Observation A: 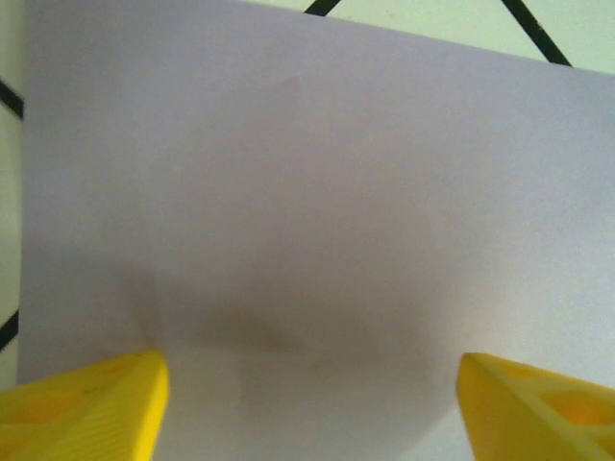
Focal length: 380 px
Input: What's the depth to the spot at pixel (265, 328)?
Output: About 9.8 cm
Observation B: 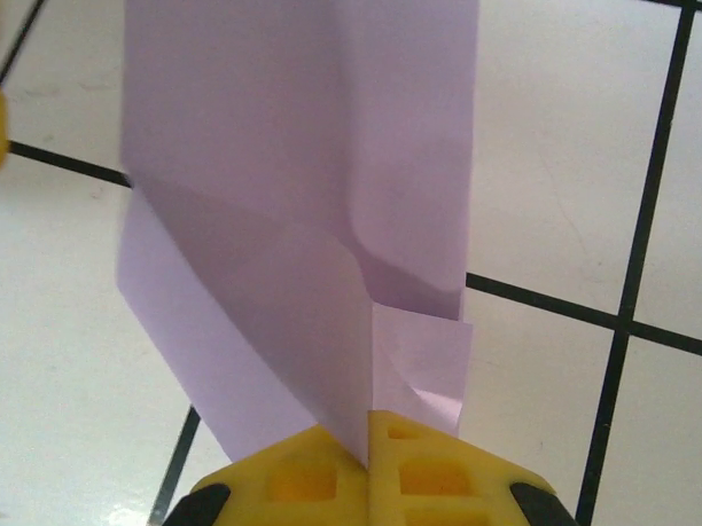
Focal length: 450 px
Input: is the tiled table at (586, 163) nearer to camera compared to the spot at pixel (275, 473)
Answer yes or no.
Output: No
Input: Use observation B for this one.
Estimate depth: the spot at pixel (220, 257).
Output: About 12.8 cm
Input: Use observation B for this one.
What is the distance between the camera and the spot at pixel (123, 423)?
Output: About 12.0 cm
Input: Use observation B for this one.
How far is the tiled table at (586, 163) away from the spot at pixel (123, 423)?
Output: About 14.5 cm
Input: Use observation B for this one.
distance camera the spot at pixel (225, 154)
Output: About 13.4 cm
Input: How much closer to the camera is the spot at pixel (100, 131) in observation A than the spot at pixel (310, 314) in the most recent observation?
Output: 3.5 cm
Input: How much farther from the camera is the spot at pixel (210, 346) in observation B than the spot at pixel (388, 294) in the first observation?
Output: 2.2 cm
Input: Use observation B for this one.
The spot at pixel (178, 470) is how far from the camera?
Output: About 11.6 cm
